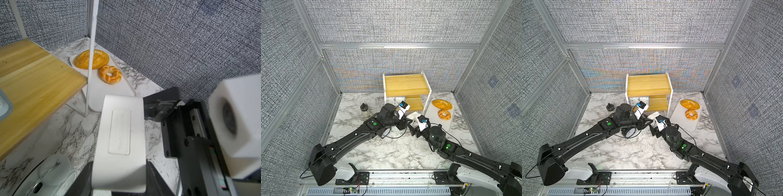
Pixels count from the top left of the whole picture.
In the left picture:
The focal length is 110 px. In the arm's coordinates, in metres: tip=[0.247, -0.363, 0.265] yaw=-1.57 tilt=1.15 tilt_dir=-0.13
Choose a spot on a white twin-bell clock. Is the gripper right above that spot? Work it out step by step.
White twin-bell clock: at (49, 175)
Going straight down, the gripper lands at: (117, 166)
Offset right in the image ≈ -0.076 m
Offset up in the image ≈ 0.007 m (measured in the arm's xy plane; from this camera angle, the point appears below the landing spot)
Image right, in the arm's axes = (cos(yaw), sin(yaw)) = (cos(-1.57), sin(-1.57)) = (0.001, -1.000)
Image up, in the arm's axes = (-sin(yaw), cos(yaw)) = (1.000, 0.001)
Move = offset right × image right + offset up × image up = -0.076 × (0.001, -1.000) + 0.007 × (1.000, 0.001) = (0.007, 0.076) m
New position = tip + move = (0.247, -0.363) + (0.007, 0.076) = (0.254, -0.287) m
Length of the move = √(0.007² + 0.076²) = 0.076 m
Lined up (within 0.02 m)? 0.076 ≥ 0.02, so no
